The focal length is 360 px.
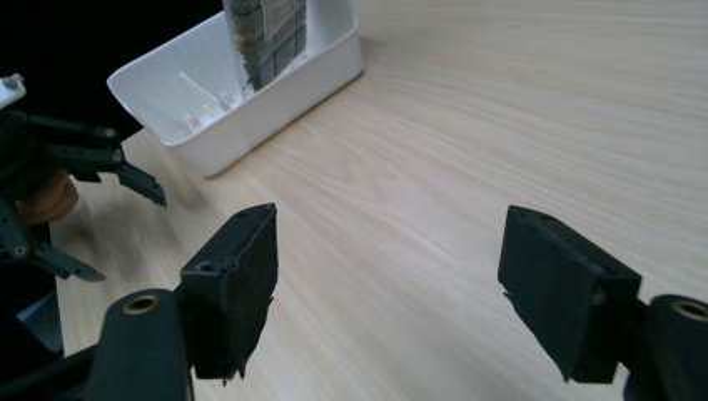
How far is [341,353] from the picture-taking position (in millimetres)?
199

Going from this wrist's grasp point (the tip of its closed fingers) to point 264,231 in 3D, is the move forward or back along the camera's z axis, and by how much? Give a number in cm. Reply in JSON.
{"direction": "back", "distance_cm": 2.5}

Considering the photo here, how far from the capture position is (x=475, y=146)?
0.27m

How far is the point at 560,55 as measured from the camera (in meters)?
0.31

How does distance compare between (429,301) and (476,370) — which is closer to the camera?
(476,370)

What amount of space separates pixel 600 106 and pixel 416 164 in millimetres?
136

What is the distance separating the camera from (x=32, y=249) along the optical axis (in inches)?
9.17

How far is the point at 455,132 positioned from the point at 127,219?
0.32m

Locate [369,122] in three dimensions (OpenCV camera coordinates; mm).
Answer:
(15, -71, 333)

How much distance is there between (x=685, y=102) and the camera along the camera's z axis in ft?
0.78

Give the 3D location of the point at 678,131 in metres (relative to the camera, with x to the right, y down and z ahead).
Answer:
(0.202, -0.043, 0.223)

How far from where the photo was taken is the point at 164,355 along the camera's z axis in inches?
2.11

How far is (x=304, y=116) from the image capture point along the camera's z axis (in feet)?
1.25

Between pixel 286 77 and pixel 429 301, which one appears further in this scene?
pixel 286 77

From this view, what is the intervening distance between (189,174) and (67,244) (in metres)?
0.14

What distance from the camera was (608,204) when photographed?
20.6 centimetres

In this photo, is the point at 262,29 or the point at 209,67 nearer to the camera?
the point at 262,29

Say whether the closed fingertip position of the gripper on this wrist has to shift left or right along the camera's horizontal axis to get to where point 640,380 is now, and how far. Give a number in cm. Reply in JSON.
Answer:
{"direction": "right", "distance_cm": 3.9}

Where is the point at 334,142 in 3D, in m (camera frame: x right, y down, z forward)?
(-0.017, -0.052, 0.329)

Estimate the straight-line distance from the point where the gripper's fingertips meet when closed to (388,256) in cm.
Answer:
12.2

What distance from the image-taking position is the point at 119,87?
377 mm

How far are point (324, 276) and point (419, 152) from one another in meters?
0.12

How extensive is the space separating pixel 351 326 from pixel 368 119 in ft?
0.65

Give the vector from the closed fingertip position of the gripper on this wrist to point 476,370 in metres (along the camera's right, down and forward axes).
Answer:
(0.050, 0.075, 0.060)

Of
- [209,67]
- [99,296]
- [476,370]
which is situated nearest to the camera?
[476,370]

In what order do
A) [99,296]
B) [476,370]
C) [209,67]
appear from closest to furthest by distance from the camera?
[476,370] < [99,296] < [209,67]

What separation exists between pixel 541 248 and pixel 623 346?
0.077ft
